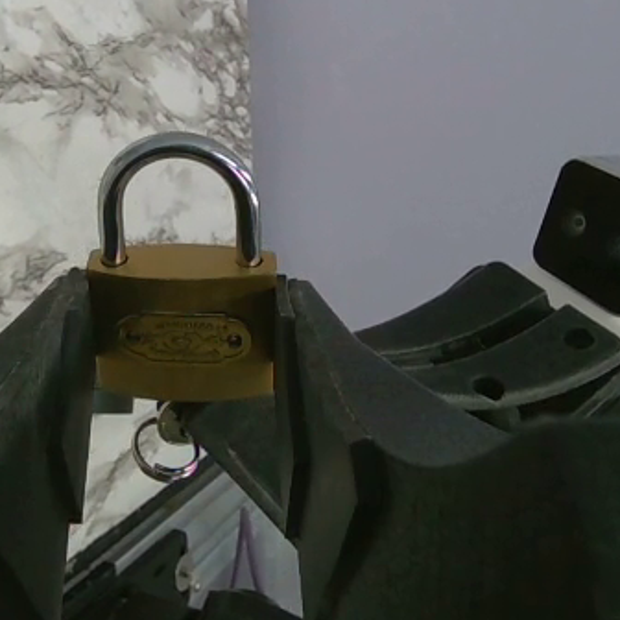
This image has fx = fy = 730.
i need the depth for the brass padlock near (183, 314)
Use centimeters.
About 14 cm.
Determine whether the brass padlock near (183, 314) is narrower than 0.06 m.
yes
